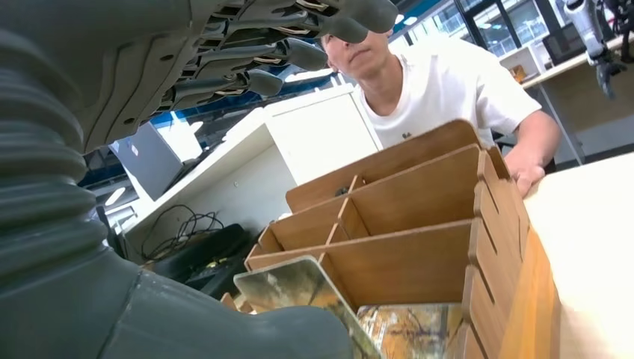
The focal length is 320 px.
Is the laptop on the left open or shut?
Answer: The laptop is open.
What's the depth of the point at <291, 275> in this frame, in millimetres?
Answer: 100mm
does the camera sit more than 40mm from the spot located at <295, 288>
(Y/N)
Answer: Y
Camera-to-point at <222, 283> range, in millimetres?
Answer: 489mm
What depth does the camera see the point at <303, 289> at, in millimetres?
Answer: 100mm
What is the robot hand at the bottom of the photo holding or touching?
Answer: It seems to be holding a flat, card-like item with rounded corners and a picture on it.
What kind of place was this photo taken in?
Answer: An indoor office or lab
